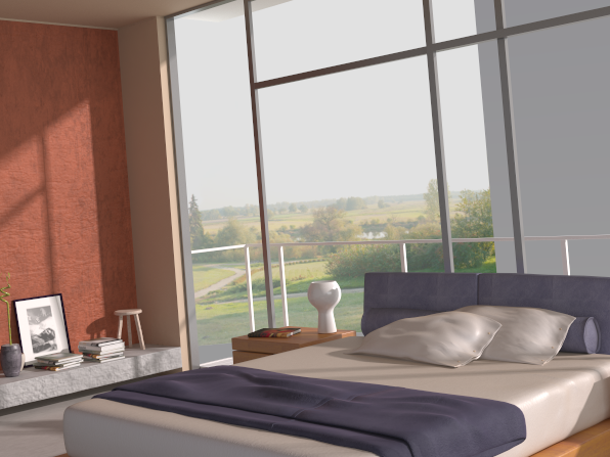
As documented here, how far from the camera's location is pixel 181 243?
7871mm

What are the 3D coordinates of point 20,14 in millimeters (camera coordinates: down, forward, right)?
(-1757, 7209, -2329)

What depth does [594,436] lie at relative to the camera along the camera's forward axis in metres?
4.29

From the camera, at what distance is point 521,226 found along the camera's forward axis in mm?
5759

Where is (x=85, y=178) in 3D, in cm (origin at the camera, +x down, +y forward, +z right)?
(-44, 783, -193)

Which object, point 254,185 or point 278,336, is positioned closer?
point 278,336

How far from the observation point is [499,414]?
12.4ft

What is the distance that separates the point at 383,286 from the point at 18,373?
2.97 metres

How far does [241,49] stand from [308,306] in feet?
23.9

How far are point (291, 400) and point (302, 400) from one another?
2.3 inches

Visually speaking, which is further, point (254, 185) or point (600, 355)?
point (254, 185)

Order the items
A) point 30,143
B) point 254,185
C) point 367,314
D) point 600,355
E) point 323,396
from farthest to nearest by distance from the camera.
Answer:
point 254,185, point 30,143, point 367,314, point 600,355, point 323,396

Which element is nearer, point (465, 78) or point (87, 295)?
point (87, 295)

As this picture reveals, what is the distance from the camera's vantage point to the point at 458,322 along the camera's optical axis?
4.98 meters

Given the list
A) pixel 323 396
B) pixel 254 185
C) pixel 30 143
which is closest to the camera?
pixel 323 396

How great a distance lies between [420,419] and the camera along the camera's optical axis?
11.7 ft

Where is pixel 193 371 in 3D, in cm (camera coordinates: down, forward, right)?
(76, 486, -59)

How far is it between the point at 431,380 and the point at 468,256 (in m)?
21.7

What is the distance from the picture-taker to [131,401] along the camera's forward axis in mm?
4277

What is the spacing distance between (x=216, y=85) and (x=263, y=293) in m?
5.87

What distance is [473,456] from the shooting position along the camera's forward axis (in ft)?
11.9

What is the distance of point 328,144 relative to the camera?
25.1 metres

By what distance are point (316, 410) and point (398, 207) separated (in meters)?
21.8
